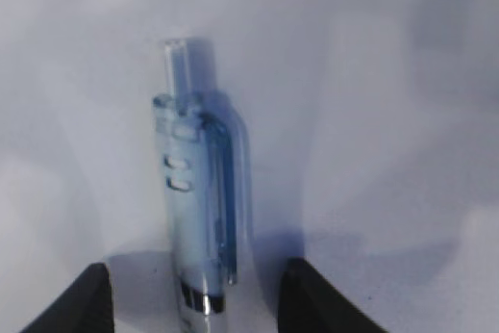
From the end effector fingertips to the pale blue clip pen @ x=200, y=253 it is 1.6 centimeters.
